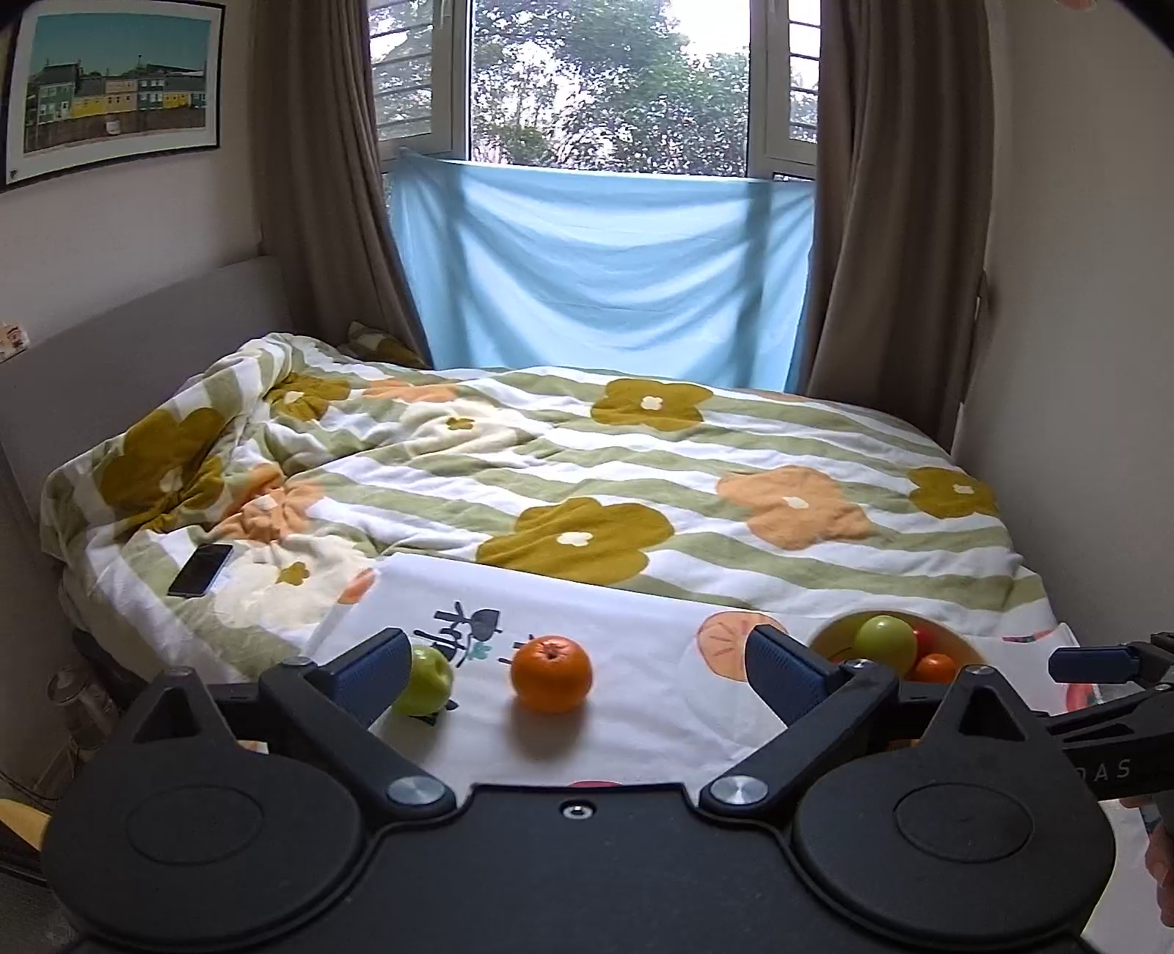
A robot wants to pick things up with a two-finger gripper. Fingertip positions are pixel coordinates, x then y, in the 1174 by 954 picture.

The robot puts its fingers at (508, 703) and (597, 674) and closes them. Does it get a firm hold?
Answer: Yes

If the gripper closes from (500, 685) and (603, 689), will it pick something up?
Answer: Yes

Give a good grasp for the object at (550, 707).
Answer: [[498, 686], [605, 682]]

